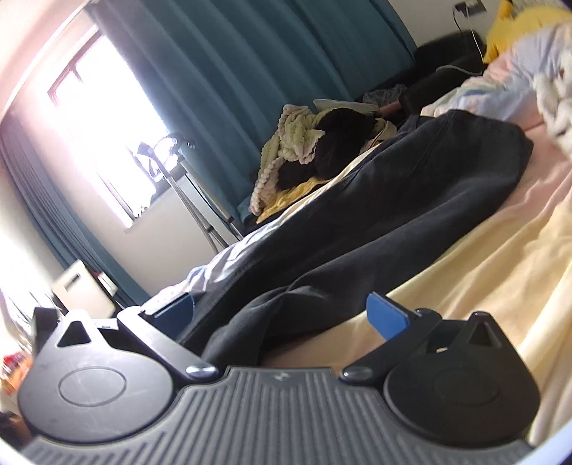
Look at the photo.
1. Depth to point <363, 324>, please. [mm] No need to be exact. Leave out the unit.
215
2. how far is point <59, 274> from point <178, 174> in real life
[mm] No need to be exact. Leave out the unit.
1371
3. Report the depth value at point <340, 133>. [mm] No need to be exact. Leave out the unit.
1058
4. does point <59, 274> sit closer to the lens than point <178, 174> does
Yes or no?
no
5. Point <205, 225>: less than 2000 millimeters from camera? Yes or no?
yes
6. How far do you reckon point <363, 324> is from point <410, 258>? [mm] No need to be exact. Leave out the unit.
81
7. Point <410, 258> vs point <157, 30>: is the first one farther from the camera? Yes or no?
no
8. Point <340, 133> is how far from point <157, 30>? [mm] No need to be exact. Leave out the unit.
1267
